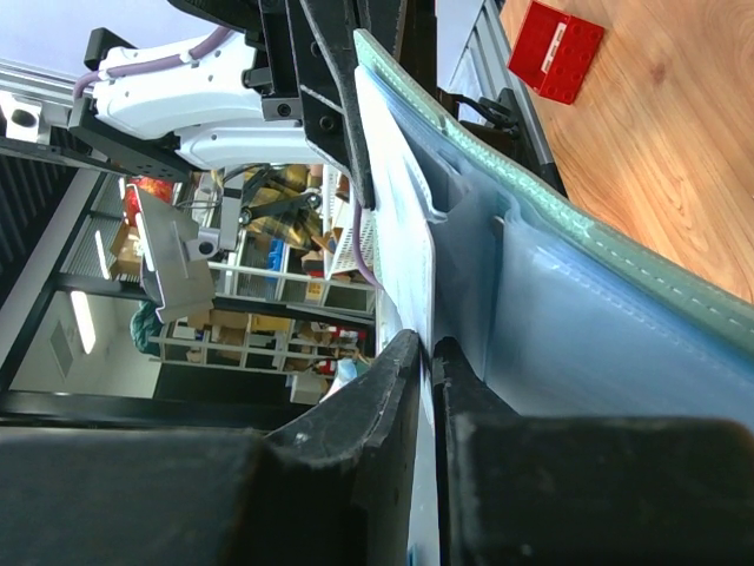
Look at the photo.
**Would you say the red block is less than 67 cm from the gripper's fingertips? Answer yes or no.**
yes

